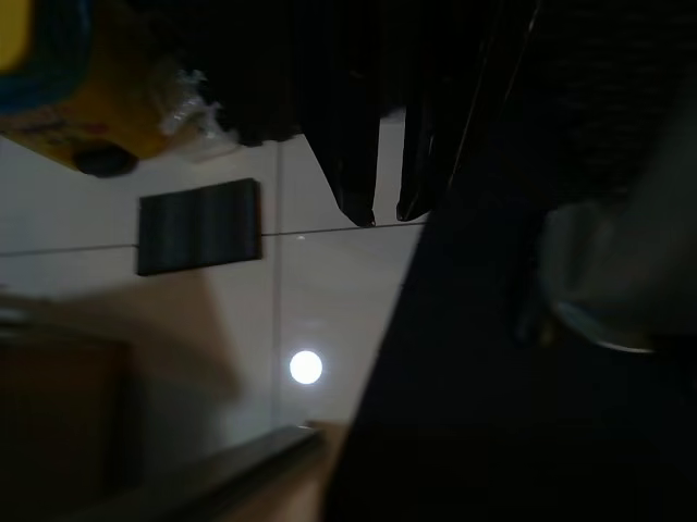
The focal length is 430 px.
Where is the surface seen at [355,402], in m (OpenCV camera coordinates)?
(0.014, 0.221, 0.717)

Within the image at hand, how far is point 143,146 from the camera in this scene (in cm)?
84.6

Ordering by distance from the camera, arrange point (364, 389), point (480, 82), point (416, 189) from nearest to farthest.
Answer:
1. point (480, 82)
2. point (416, 189)
3. point (364, 389)

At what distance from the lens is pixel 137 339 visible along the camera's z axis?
856mm

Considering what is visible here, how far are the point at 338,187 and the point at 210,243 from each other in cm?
78.6

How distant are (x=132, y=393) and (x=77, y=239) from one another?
0.352m

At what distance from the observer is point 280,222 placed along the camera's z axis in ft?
2.655

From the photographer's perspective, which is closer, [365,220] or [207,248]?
[365,220]

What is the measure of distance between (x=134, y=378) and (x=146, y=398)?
0.046 meters

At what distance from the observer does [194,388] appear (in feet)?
2.680

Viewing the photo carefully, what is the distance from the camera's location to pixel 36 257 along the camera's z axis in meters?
0.946

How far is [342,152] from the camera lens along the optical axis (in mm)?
80

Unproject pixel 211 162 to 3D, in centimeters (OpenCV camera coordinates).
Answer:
(-27.3, -21.7, 87.1)

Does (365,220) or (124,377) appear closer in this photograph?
(365,220)

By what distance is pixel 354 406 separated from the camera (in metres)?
0.717

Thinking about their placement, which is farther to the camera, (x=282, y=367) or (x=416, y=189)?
(x=282, y=367)

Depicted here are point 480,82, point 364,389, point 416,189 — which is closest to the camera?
point 480,82

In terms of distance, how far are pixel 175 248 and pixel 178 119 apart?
0.802ft

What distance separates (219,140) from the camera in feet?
2.789

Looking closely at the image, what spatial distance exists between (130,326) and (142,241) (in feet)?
0.564

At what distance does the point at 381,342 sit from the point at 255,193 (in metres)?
0.368

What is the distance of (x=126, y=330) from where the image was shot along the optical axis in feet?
2.834

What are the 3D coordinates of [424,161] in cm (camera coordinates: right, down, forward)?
(1.5, -2.1, 8.2)
